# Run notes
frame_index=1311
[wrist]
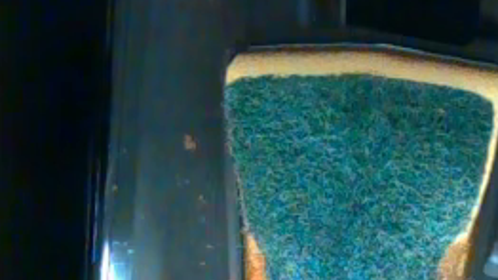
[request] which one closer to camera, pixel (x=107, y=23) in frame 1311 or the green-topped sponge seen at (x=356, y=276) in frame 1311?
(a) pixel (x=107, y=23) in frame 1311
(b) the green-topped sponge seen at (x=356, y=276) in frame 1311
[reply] (b)
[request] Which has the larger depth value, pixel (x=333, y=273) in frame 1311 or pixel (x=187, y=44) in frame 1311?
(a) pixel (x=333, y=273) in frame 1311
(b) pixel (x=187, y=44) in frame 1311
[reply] (b)
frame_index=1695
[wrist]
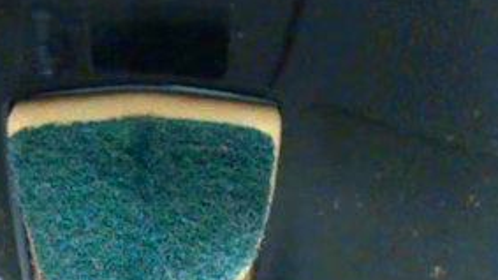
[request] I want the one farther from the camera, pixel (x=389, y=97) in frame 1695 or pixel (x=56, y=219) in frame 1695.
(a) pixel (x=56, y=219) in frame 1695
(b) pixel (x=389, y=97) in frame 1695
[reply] (b)
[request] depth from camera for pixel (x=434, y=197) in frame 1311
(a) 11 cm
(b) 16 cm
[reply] (a)
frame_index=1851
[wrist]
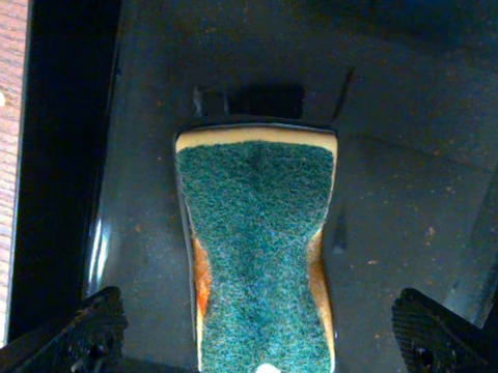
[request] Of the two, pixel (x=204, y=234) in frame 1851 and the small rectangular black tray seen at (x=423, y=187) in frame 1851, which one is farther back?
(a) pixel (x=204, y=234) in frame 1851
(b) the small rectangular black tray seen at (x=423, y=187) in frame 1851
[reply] (b)
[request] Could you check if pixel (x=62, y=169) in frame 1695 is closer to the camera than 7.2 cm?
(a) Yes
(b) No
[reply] (b)
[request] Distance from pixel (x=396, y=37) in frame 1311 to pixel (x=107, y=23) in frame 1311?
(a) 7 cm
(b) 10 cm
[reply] (a)
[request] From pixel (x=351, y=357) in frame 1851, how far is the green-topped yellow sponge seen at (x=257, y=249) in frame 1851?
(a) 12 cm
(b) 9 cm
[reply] (b)
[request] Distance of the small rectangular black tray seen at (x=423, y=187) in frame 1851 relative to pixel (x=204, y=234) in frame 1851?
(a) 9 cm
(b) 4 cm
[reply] (a)
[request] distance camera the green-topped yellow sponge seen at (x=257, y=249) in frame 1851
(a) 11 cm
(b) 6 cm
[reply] (a)
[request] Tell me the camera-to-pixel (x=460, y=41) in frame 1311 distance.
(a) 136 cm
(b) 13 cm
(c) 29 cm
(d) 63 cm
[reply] (b)
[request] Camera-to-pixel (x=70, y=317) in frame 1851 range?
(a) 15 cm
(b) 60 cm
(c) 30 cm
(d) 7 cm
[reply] (d)
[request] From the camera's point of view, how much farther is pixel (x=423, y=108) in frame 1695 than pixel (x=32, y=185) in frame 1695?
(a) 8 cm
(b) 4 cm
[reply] (b)
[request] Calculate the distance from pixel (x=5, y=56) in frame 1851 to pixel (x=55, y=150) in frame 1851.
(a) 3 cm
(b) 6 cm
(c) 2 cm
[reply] (b)
